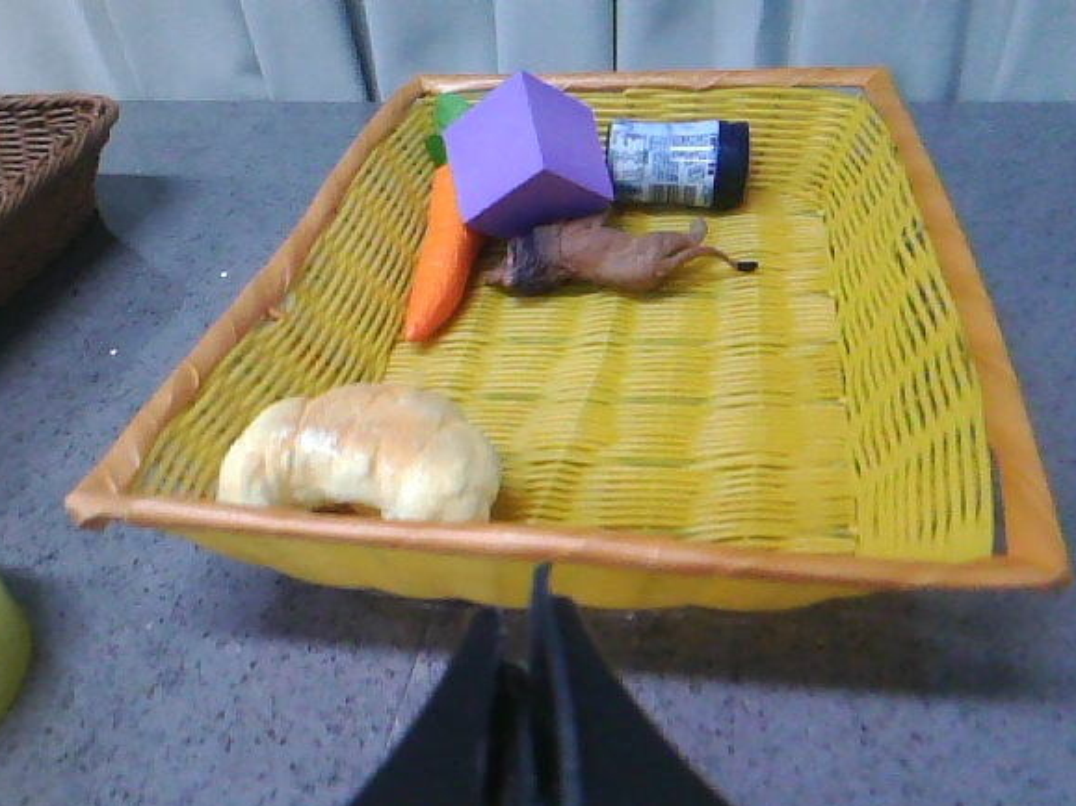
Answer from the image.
### Not the length, the width: how wide is the purple block at pixel <526, 153> in mm?
79

### Please compute the straight-line distance between the carrot at pixel <452, 246> and the purple block at pixel <526, 153>. Use mm.
60

